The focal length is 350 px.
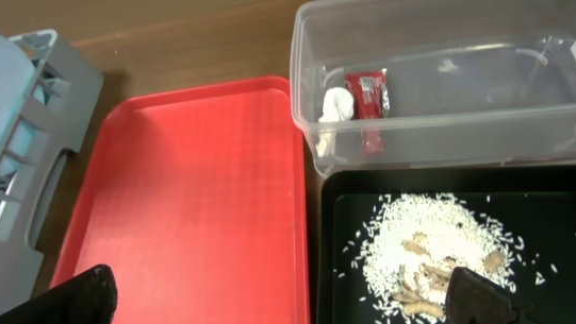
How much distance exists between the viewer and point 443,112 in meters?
0.41

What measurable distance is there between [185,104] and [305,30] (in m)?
0.21

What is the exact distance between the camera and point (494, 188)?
356 millimetres

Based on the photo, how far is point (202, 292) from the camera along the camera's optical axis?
0.37 meters

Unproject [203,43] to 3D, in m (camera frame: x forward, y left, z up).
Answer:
(0.573, 0.141, 0.200)

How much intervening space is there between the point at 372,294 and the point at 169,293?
0.21 meters

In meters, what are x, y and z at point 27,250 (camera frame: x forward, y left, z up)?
(0.410, 0.316, -0.107)

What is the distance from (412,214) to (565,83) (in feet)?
0.79

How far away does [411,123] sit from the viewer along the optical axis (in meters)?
0.30

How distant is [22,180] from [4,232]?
0.215 ft

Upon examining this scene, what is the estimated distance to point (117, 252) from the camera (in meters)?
0.41

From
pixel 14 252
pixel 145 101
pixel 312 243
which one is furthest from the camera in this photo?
pixel 145 101

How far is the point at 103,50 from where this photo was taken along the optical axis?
619 millimetres

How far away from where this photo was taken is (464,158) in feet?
1.17

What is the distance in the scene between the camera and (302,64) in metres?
0.37

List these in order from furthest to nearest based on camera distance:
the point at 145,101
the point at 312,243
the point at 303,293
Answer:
the point at 145,101
the point at 312,243
the point at 303,293

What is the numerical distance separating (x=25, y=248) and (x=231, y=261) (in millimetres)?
257

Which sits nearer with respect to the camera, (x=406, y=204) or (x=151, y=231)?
(x=406, y=204)

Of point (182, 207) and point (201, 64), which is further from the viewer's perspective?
point (201, 64)

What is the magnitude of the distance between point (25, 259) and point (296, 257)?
1.074 feet

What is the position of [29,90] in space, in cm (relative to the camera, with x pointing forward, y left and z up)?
(43.8, 33.7, 9.3)

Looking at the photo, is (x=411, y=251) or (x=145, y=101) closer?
(x=411, y=251)

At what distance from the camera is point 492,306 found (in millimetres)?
77
